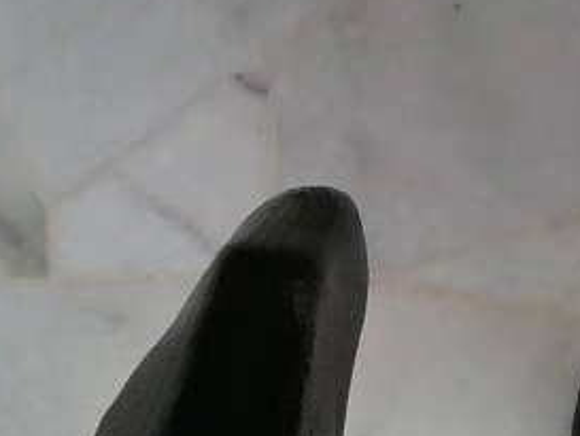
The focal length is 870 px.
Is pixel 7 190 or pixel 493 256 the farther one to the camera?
pixel 7 190

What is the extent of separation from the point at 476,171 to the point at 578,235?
0.093 meters

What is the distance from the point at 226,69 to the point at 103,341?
0.240 meters

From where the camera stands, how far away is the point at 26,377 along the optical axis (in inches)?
29.20

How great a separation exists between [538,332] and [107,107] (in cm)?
40.0

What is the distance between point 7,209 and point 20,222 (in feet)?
0.054

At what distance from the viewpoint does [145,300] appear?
72.4cm

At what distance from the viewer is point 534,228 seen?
0.653 m

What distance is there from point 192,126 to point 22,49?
175 millimetres

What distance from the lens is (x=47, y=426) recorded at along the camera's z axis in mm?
733

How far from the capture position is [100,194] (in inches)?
29.38

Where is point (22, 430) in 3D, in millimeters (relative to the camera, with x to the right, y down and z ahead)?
(-207, 166, 738)

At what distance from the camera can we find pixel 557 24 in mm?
669

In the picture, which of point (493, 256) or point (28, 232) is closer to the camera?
point (493, 256)

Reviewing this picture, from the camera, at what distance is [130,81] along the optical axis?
0.755 meters

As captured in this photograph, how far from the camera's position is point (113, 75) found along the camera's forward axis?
761 millimetres

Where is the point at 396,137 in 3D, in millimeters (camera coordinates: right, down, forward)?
(85, -65, 689)

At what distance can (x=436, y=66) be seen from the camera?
2.258 feet

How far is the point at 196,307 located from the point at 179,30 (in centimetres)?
70.3

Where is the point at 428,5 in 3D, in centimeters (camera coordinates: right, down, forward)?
(11.3, -17.5, 69.7)

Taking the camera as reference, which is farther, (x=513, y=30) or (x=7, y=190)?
(x=7, y=190)
